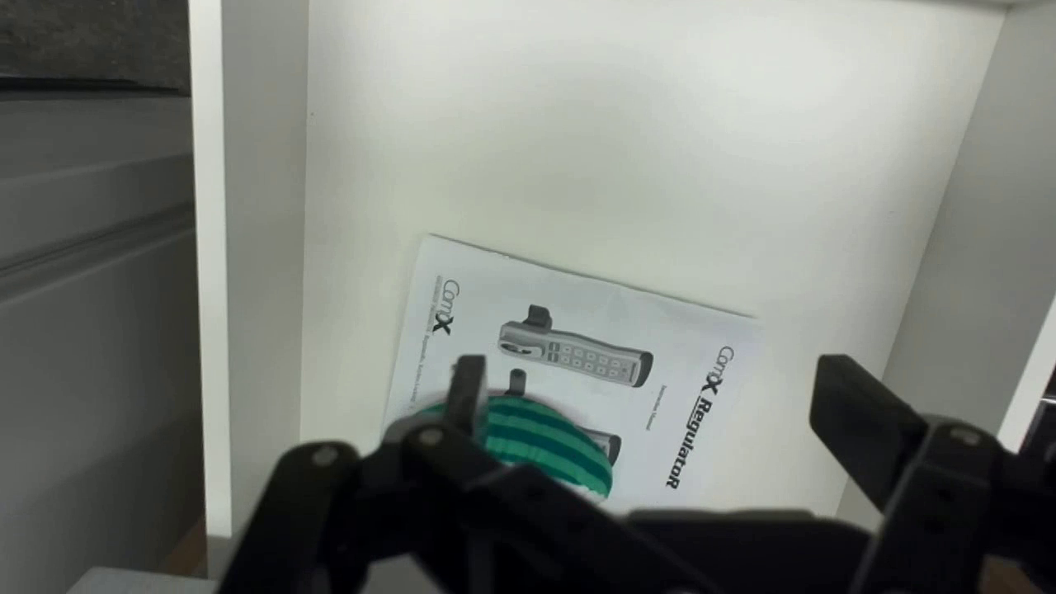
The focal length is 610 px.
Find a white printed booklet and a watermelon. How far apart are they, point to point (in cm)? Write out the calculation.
White printed booklet: at (694, 330), depth ~ 36.9 cm
Watermelon: at (545, 437), depth ~ 35.8 cm
Gap in the image plane ~ 11.0 cm
Depth gap = 36.9 - 35.8 = 1.1 cm
Straight-line distance = sqrt(gap in the image plane**2 + depth gap**2) = sqrt(11.0**2 + 1.1**2) = 11.1 cm
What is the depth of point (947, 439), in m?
0.114
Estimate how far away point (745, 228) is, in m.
0.351
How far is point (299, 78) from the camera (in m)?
0.332
